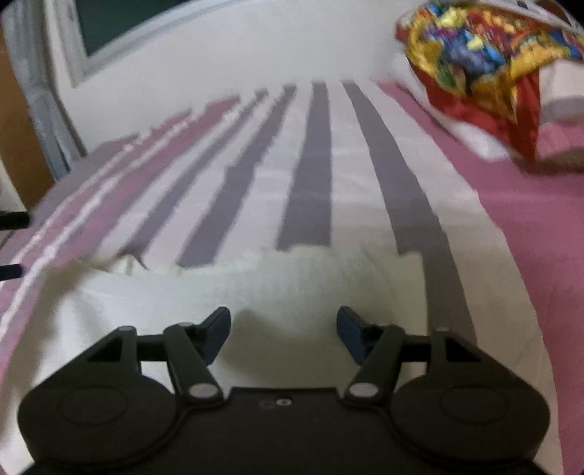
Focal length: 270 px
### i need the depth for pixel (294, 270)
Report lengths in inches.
About 8.3 in.

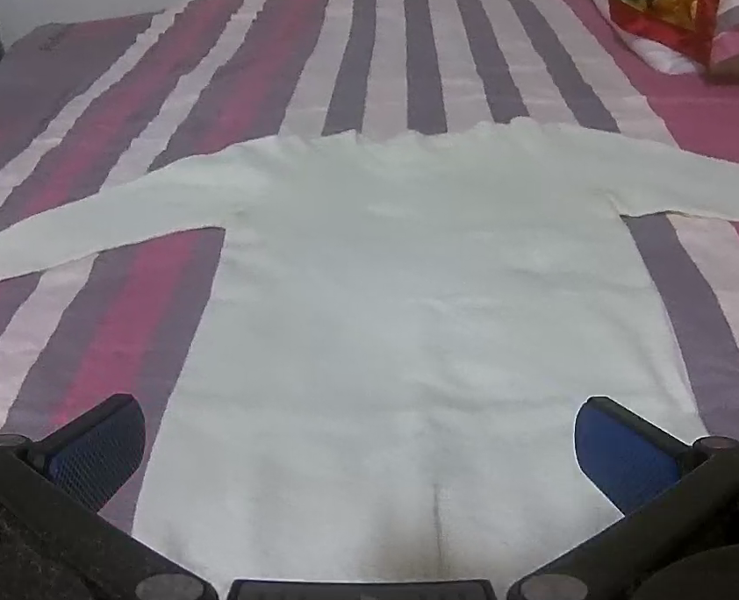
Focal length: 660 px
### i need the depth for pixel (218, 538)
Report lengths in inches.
About 14.7 in.

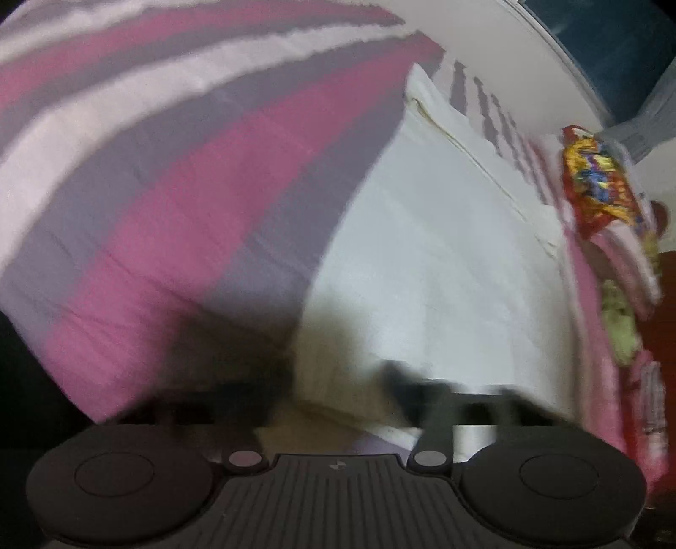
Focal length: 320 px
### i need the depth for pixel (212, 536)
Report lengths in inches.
About 1.4 in.

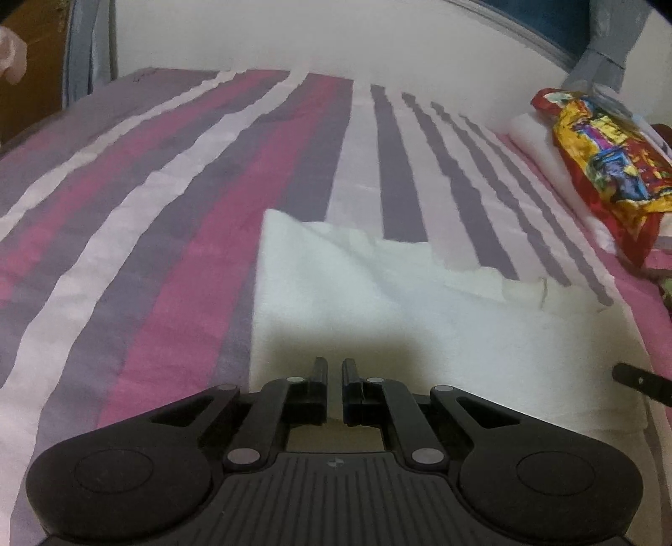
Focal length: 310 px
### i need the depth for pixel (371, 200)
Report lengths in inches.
About 13.1 in.

